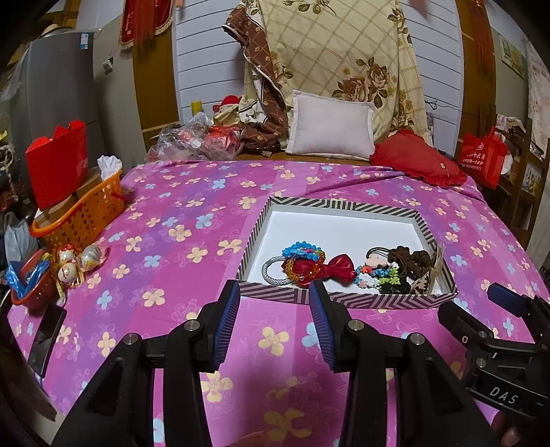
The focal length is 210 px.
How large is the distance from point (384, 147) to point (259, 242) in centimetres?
74.5

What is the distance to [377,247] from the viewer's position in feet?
1.165

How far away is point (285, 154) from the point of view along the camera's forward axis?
90.1 cm

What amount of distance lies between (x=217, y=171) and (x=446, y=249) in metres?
0.697

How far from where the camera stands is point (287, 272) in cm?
29.3

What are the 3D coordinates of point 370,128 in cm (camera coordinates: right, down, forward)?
(46.4, -50.2, 87.2)

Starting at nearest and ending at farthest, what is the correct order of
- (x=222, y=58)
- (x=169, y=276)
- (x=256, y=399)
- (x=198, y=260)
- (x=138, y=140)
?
(x=256, y=399) → (x=169, y=276) → (x=198, y=260) → (x=222, y=58) → (x=138, y=140)

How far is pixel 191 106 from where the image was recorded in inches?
39.49

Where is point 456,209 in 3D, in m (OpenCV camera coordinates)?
(0.541, -0.063, 0.457)

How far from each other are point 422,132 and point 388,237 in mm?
842

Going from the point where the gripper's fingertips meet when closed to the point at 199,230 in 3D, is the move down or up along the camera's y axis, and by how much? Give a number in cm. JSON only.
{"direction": "up", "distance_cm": 3.6}

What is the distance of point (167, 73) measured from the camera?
0.897 m

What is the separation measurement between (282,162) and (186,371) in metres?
0.721

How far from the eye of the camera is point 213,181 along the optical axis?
0.578 m

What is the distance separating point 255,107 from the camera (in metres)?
0.904

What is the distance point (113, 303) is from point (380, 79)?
1.262 m

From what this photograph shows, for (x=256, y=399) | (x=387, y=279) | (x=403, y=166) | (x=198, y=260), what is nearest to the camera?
(x=256, y=399)

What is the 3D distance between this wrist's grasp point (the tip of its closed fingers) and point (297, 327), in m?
0.149

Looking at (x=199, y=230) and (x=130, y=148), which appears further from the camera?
(x=130, y=148)

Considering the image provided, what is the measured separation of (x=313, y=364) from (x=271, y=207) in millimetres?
318

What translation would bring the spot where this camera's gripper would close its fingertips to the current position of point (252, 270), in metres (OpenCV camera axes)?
(-0.035, 0.027, 0.195)

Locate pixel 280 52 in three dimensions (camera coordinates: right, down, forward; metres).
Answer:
(0.026, -0.852, 0.742)

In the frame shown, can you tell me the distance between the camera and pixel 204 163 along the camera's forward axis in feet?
2.508

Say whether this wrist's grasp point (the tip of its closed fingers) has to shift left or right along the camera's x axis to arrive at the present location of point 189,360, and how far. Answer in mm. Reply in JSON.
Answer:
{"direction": "left", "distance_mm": 30}

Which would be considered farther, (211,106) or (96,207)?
(211,106)

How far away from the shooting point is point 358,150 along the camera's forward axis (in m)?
0.830

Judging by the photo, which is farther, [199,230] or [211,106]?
[211,106]
